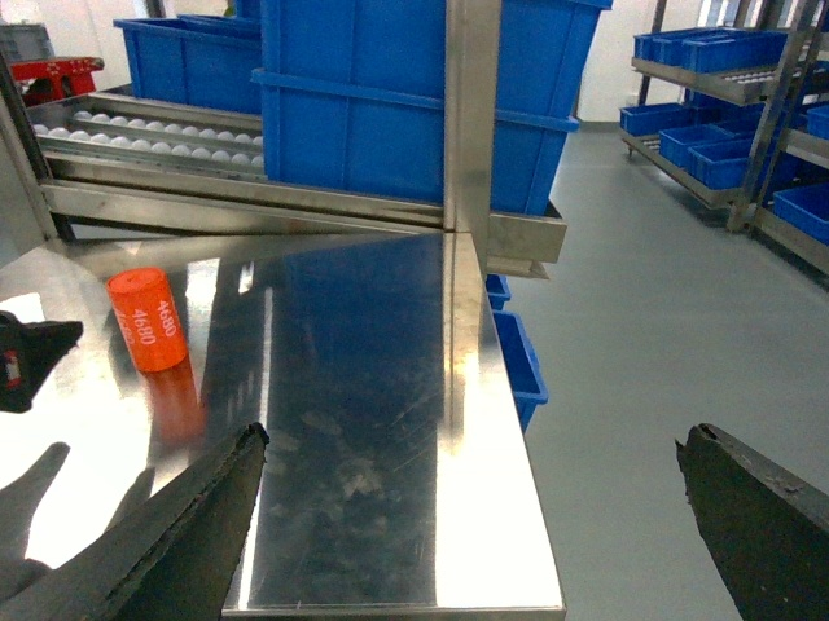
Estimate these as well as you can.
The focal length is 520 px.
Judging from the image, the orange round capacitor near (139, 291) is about 9.0 cm long.
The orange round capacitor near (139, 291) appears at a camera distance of 42.3 cm.
